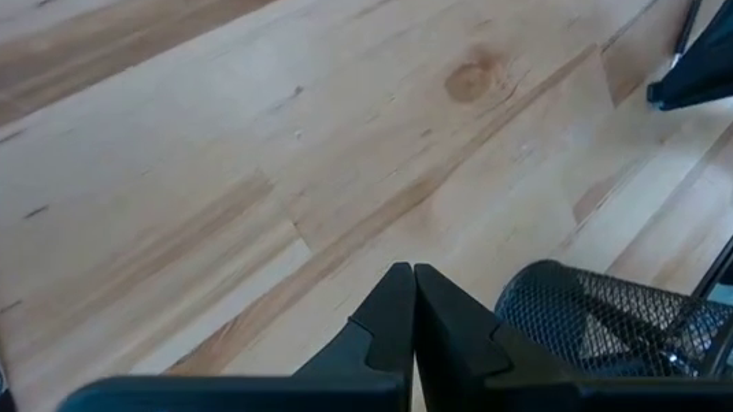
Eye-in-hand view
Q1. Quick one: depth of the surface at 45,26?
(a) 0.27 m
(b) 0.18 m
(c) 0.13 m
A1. (c)

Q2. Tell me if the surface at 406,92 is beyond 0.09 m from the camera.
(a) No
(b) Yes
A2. (b)

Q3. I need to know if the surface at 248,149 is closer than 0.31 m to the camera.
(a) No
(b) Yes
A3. (b)

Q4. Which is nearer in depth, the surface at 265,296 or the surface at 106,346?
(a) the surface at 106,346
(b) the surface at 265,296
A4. (a)

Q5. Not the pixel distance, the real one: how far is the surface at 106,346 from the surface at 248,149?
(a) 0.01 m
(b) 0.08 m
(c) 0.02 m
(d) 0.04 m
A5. (b)

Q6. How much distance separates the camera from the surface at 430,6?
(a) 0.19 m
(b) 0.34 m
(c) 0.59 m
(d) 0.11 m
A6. (a)

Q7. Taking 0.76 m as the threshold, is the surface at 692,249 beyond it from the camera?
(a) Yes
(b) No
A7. (b)

